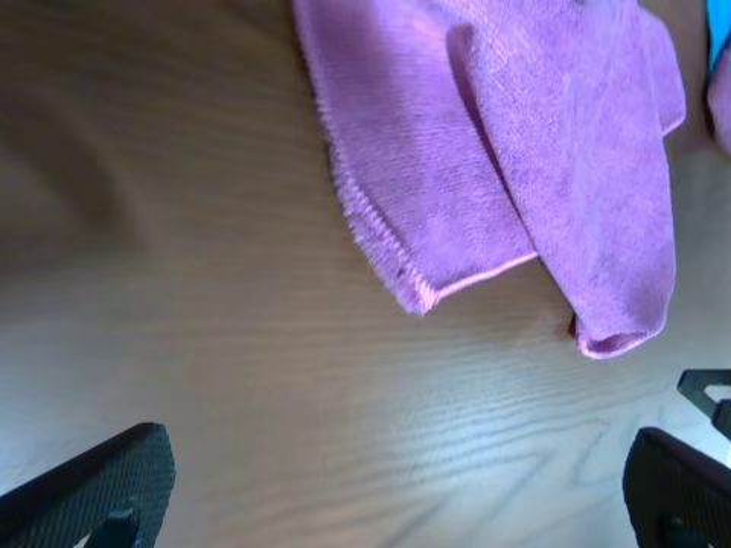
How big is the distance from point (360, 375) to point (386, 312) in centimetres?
2.8

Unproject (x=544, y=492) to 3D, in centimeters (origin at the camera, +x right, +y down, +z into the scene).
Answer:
(12.7, 15.5, 34.2)

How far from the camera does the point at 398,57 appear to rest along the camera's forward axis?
183 mm

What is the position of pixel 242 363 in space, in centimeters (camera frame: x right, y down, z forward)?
(-4.1, 3.0, 16.9)

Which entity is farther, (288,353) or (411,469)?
(411,469)

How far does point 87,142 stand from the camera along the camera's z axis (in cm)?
12.8

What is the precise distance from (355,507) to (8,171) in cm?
18.0

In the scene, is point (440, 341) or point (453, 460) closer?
point (440, 341)

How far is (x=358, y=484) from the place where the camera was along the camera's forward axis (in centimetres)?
21.7

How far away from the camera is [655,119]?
10.38 inches

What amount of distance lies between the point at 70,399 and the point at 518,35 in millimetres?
200

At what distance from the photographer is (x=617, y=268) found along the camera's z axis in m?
0.271

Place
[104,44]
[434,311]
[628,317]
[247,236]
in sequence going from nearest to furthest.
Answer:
[104,44], [247,236], [434,311], [628,317]

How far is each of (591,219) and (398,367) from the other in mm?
127

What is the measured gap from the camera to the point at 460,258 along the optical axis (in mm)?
223

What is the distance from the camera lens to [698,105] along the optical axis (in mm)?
390

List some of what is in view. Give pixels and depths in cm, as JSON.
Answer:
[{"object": "purple cloth", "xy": [513, 152], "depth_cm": 21.2}]

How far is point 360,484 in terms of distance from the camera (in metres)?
0.217
